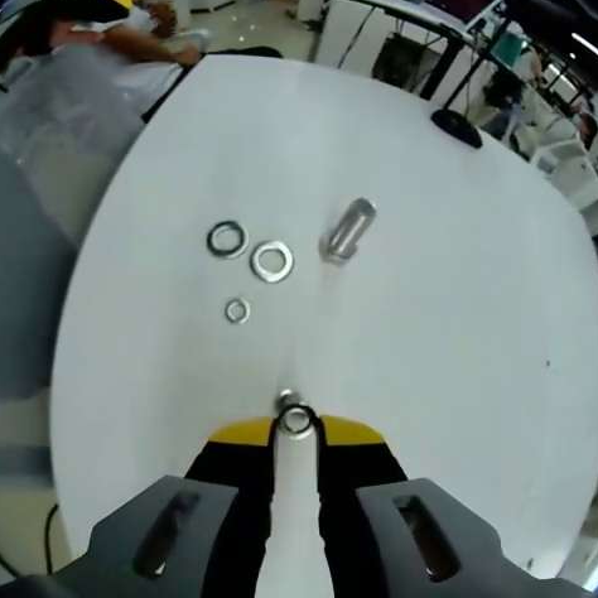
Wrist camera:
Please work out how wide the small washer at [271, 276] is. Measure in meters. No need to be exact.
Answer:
It's about 0.03 meters across.
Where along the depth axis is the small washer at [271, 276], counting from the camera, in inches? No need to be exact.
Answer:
8 inches.
